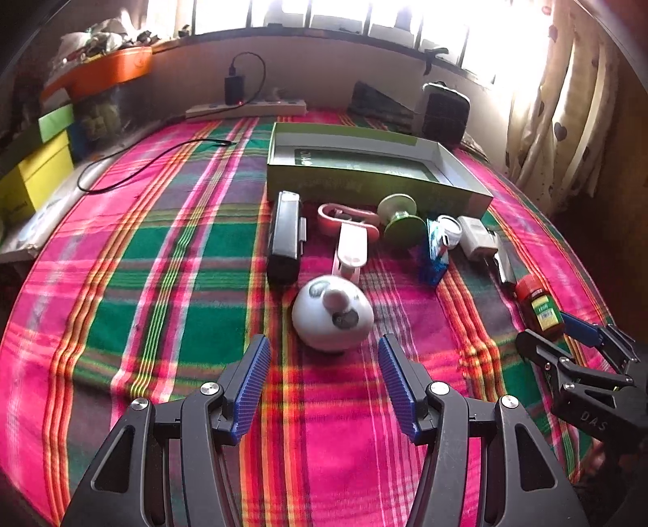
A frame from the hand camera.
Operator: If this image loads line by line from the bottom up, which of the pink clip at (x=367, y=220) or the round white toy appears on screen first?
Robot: the round white toy
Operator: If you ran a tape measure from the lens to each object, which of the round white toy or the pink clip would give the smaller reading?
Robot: the round white toy
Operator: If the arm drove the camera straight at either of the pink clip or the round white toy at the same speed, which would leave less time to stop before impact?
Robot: the round white toy
